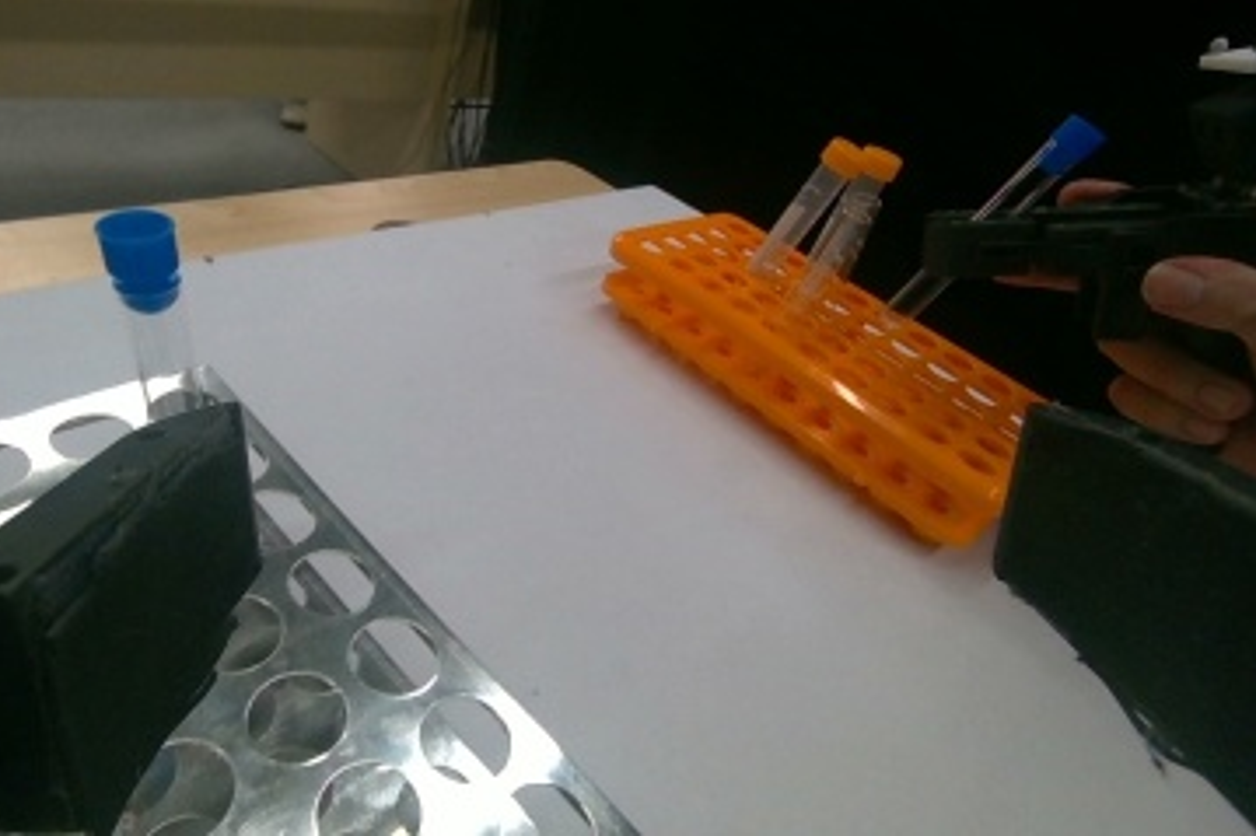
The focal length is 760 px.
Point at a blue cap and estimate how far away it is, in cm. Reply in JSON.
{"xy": [134, 232], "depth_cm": 16.5}
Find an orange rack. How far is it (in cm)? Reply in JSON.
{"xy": [897, 407], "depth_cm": 36.2}
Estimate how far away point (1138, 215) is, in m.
0.305
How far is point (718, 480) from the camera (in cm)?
35.8
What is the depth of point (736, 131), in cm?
124.8
